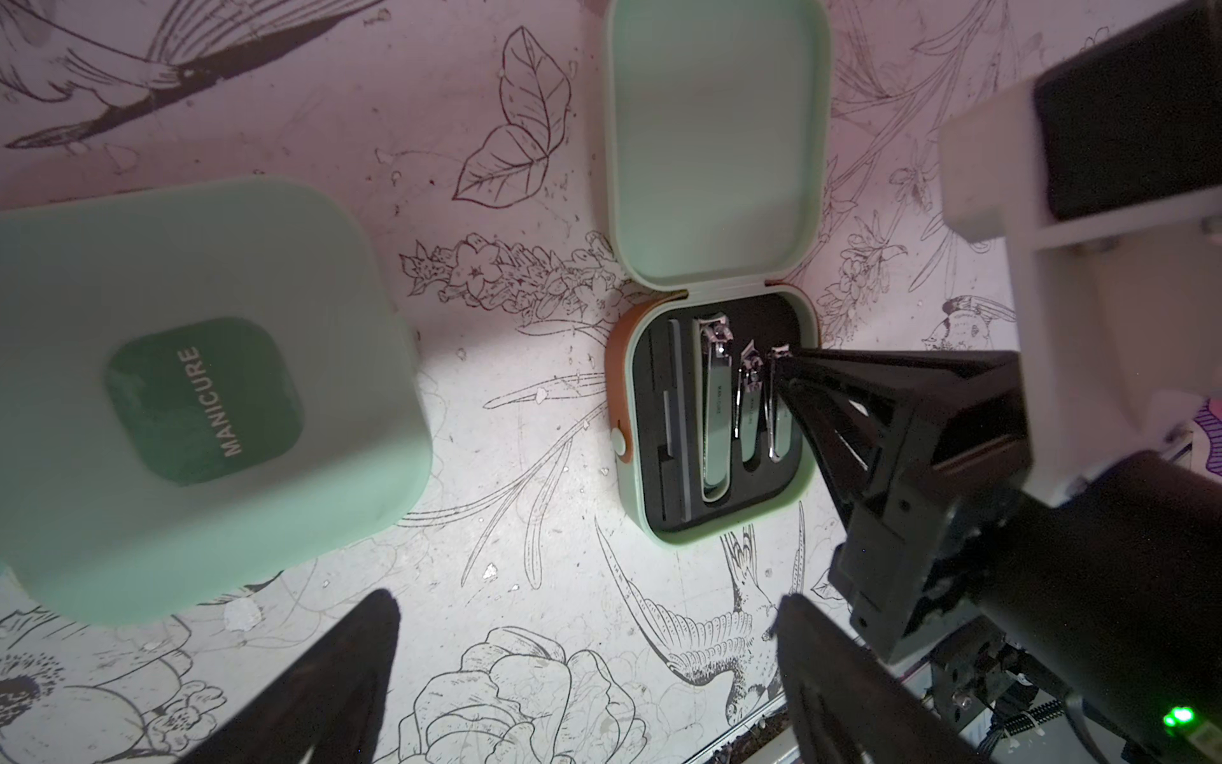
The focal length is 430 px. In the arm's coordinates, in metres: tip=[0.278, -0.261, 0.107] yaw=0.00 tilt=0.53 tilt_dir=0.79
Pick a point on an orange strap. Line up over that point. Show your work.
Orange strap: at (618, 396)
Going straight down, the gripper lands at: (505, 479)
Offset right in the image ≈ 0.048 m
Offset up in the image ≈ 0.032 m
Image right, in the arm's axes = (cos(yaw), sin(yaw)) = (cos(0.00), sin(0.00)) = (1.000, 0.000)
Image up, in the arm's axes = (-sin(yaw), cos(yaw)) = (0.000, 1.000)
Move = offset right × image right + offset up × image up = 0.048 × (1.000, 0.000) + 0.032 × (0.000, 1.000) = (0.048, 0.032) m
Goal = tip + move = (0.278, -0.261) + (0.048, 0.032) = (0.326, -0.229) m
Length of the move = √(0.048² + 0.032²) = 0.058 m
Lined up before moving (within 0.02 m)? 0.058 ≥ 0.02, so no
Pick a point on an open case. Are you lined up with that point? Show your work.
Open case: at (698, 510)
Going straight down, the gripper lands at: (505, 479)
Offset right in the image ≈ 0.090 m
Offset up in the image ≈ -0.022 m
Image right, in the arm's axes = (cos(yaw), sin(yaw)) = (cos(0.00), sin(0.00)) = (1.000, 0.000)
Image up, in the arm's axes = (-sin(yaw), cos(yaw)) = (0.000, 1.000)
Move = offset right × image right + offset up × image up = 0.090 × (1.000, 0.000) + (-0.022) × (0.000, 1.000) = (0.090, -0.022) m
Goal = tip + move = (0.278, -0.261) + (0.090, -0.022) = (0.368, -0.283) m
Length of the move = √(0.090² + (-0.022)²) = 0.093 m
Lined up (within 0.02 m)? 0.093 ≥ 0.02, so no
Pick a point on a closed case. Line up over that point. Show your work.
Closed case: at (197, 396)
Going straight down, the gripper lands at: (505, 479)
Offset right in the image ≈ -0.091 m
Offset up in the image ≈ 0.043 m
Image right, in the arm's axes = (cos(yaw), sin(yaw)) = (cos(0.00), sin(0.00)) = (1.000, 0.000)
Image up, in the arm's axes = (-sin(yaw), cos(yaw)) = (0.000, 1.000)
Move = offset right × image right + offset up × image up = -0.091 × (1.000, 0.000) + 0.043 × (0.000, 1.000) = (-0.091, 0.043) m
Goal = tip + move = (0.278, -0.261) + (-0.091, 0.043) = (0.187, -0.218) m
Length of the move = √((-0.091)² + 0.043²) = 0.101 m
Lined up before moving (within 0.02 m)? 0.101 ≥ 0.02, so no
